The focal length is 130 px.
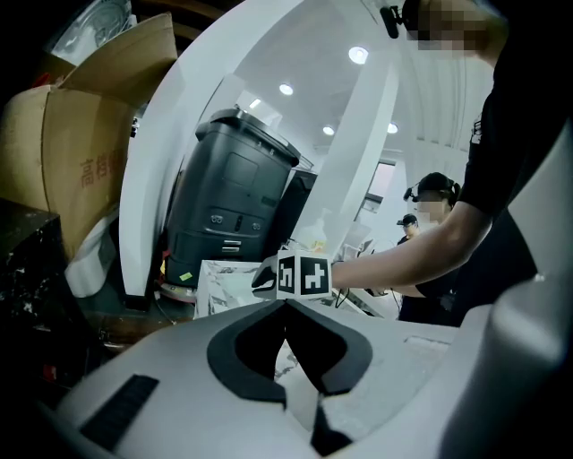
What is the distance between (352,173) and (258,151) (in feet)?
1.58

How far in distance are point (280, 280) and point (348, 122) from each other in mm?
960

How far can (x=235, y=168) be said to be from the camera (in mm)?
559

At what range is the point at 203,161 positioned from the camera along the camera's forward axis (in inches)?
19.60

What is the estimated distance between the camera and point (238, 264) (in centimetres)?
40.6

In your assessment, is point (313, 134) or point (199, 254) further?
point (313, 134)

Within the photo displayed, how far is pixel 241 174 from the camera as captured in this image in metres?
0.59

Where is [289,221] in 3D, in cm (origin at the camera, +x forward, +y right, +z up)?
(107.0, 2.8, 6.3)

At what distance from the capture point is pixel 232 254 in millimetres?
719

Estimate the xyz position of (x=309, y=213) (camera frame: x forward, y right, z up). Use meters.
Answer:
(0.794, 0.138, 0.095)

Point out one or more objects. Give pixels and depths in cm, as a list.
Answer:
- sink (218, 282): 29.5 cm

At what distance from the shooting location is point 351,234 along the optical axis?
5.573 feet

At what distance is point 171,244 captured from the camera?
55.9cm

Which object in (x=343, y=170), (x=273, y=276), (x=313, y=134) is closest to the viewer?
(x=273, y=276)

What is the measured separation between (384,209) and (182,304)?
18.992 ft

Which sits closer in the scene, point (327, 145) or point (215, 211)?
point (215, 211)

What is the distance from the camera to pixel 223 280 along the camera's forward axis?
0.36 metres

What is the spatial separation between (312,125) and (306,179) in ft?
14.46
